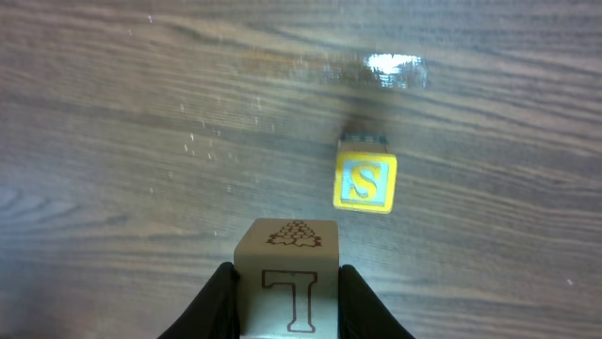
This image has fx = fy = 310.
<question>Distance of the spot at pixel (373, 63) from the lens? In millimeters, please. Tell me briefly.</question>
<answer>From the lens, the spot at pixel (373, 63) is about 198 millimeters away.</answer>
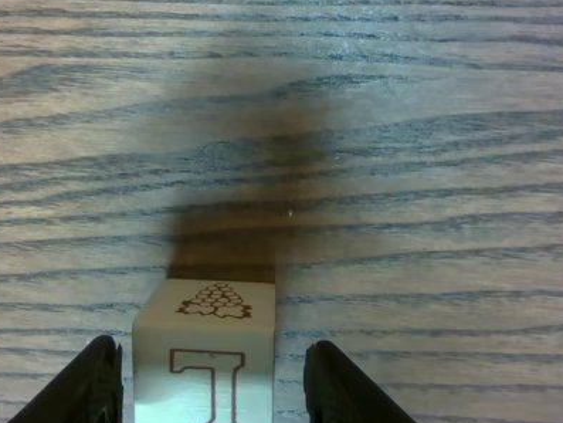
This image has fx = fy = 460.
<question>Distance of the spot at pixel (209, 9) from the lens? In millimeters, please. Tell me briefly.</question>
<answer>From the lens, the spot at pixel (209, 9) is about 113 millimeters away.</answer>
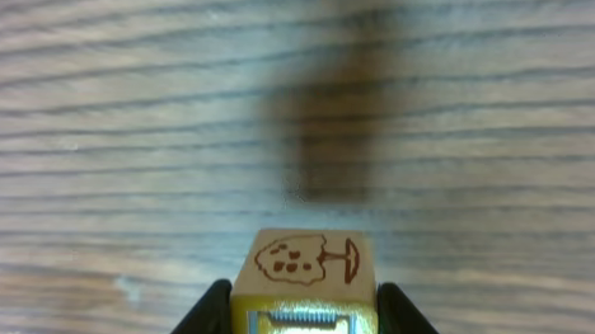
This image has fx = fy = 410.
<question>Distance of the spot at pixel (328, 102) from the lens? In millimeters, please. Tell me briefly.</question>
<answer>From the lens, the spot at pixel (328, 102) is about 126 millimeters away.</answer>
